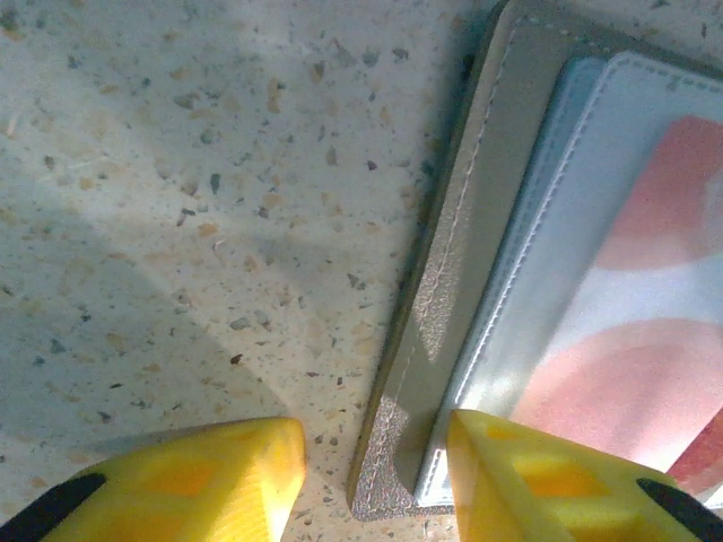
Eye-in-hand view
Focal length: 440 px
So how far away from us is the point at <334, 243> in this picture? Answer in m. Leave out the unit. 0.078
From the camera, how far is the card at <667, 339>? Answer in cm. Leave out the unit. 9.2
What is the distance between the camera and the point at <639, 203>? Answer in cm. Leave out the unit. 8.1
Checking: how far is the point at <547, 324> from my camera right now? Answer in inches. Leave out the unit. 3.5
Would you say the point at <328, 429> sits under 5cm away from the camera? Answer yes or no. No.
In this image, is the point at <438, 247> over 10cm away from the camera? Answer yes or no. No.
